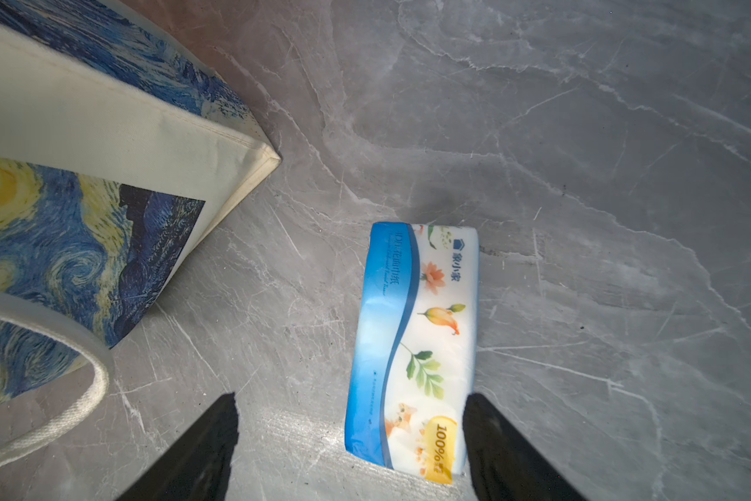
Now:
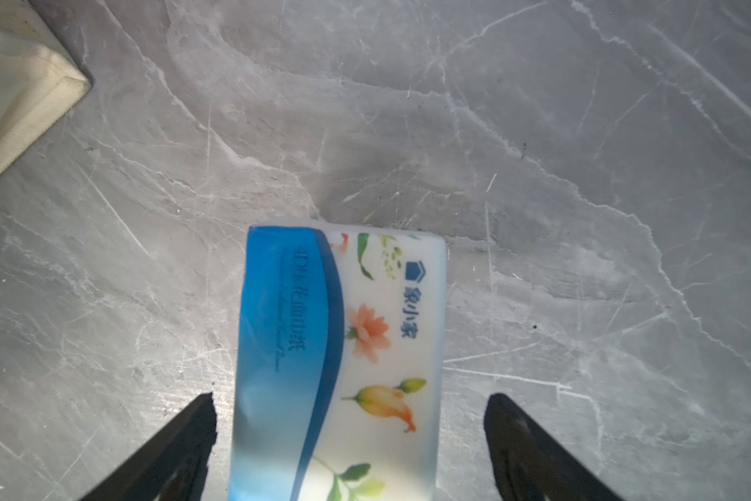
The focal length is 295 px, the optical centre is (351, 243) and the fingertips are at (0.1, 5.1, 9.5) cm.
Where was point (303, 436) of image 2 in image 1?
[395, 331]
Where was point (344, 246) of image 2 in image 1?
[421, 231]
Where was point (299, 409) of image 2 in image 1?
[394, 317]
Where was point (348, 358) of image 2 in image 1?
[421, 291]
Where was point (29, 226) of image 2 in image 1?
[241, 238]
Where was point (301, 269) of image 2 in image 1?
[398, 242]
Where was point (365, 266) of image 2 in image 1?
[431, 241]
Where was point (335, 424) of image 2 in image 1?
[413, 327]
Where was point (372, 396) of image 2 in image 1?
[434, 313]
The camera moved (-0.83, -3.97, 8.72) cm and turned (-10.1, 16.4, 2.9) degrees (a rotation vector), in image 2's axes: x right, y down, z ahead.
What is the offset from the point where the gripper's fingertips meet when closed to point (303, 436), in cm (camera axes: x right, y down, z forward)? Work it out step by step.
In image 1: (395, 331)
Lens distortion: small
With the camera's turn undone = (395, 331) rotated by (10.1, -16.4, -2.9) degrees = (313, 276)
Shift in y = 276 - 436 = -160 px
Pixels from centre = 276 - 243 = 33 px
Depth = (focal length * move down - pixels from centre * move ahead) / shift = (295 * (-3.97) - 33 * 8.72) / (-160) = (-1171.15 - 287.76) / (-160) = -1458.91 / (-160) = 9.1 cm
Right of the camera ≈ -1.5 cm
Down from the camera ≈ 5.6 cm
Offset = (right, down, depth) - fingertips = (-1.5, 5.6, 9.1) - (0.1, 5.1, 9.5) = (-1.6, 0.5, -0.4) cm
Between the fingers? yes
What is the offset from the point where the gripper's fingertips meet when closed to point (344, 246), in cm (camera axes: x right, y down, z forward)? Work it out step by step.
In image 1: (421, 231)
Lens distortion: small
With the camera's turn undone = (421, 231) rotated by (10.1, -16.4, -2.9) degrees = (334, 177)
Shift in y = 177 - 246 = -69 px
Pixels from centre = 177 - 243 = -66 px
Depth = (focal length * move down - pixels from centre * move ahead) / shift = (295 * (-3.97) - (-66) * 8.72) / (-69) = (-1171.15 - (-575.52)) / (-69) = -595.63 / (-69) = 8.6 cm
Right of the camera = (x - centre x) * depth / focal length = (344 - 351) * 8.6 / 295 = -0.2 cm
Down from the camera = (y - centre y) * depth / focal length = (246 - 243) * 8.6 / 295 = 0.1 cm
Offset = (right, down, depth) - fingertips = (-0.2, 0.1, 8.6) - (0.1, 5.1, 9.5) = (-0.3, -5.0, -0.9) cm
Between the fingers? no
